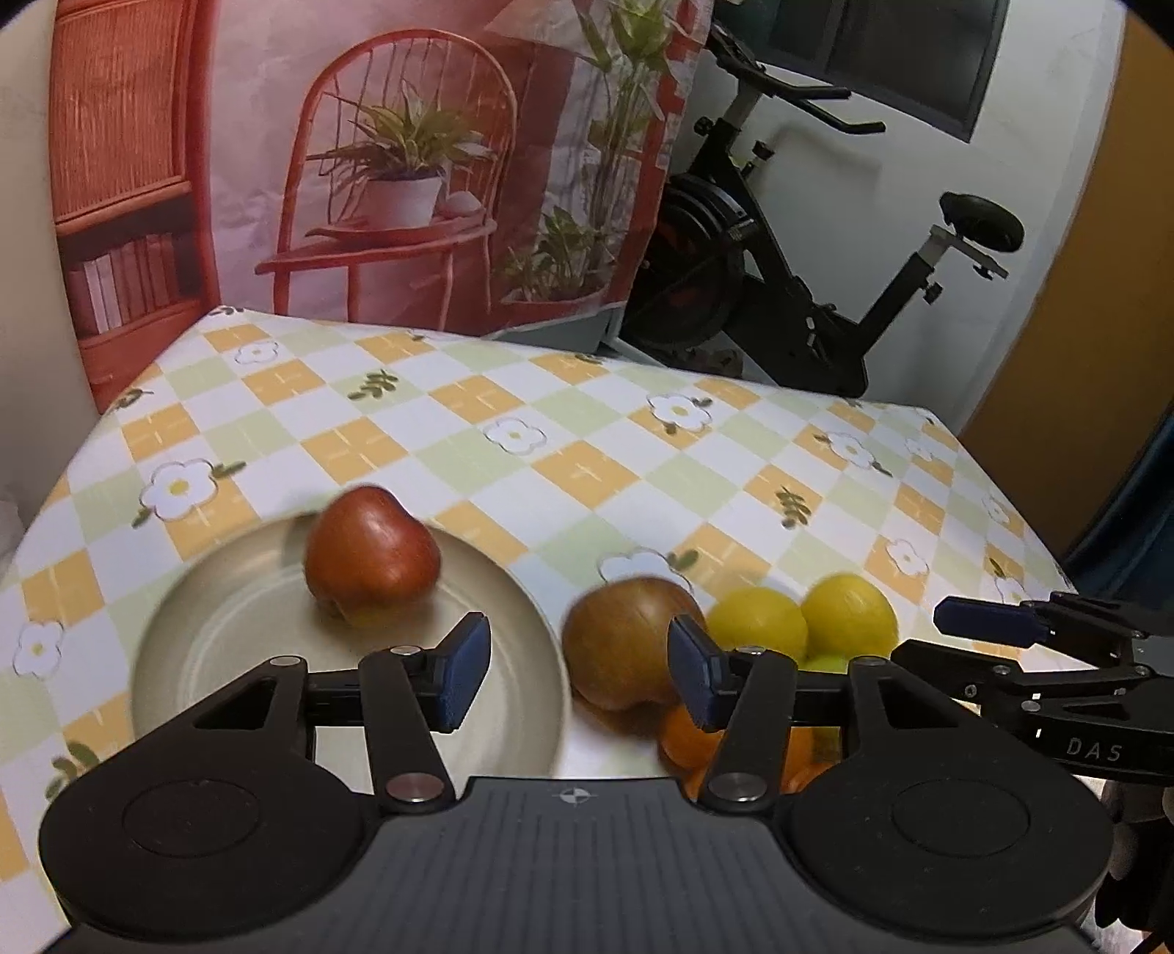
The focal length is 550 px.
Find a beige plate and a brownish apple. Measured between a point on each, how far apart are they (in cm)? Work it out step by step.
Beige plate: at (221, 661), depth ≈ 20.5 cm
Brownish apple: at (621, 646), depth ≈ 21.6 cm
Offset in the image plane ≈ 18.2 cm
Depth offset = 21.6 − 20.5 = 1.1 cm
Distance = √(offset in the image plane² + depth offset²) = √(18.2² + 1.1²) = 18.2 cm
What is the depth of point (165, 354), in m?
0.382
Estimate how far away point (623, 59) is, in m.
0.835
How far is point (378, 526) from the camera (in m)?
0.220
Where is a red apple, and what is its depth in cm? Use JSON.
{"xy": [371, 562], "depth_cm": 21.4}
